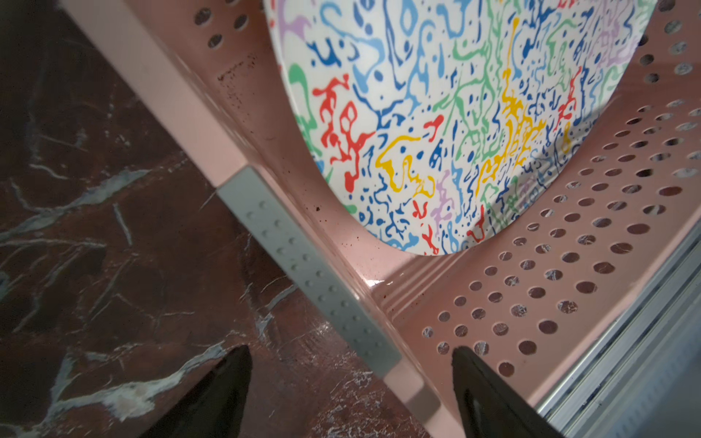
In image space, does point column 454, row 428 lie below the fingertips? Yes.
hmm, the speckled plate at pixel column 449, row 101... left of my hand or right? The speckled plate at pixel column 449, row 101? right.
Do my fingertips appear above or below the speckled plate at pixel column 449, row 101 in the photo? In the photo, the fingertips are below the speckled plate at pixel column 449, row 101.
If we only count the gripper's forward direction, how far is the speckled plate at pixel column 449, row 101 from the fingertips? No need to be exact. It's 3 inches.
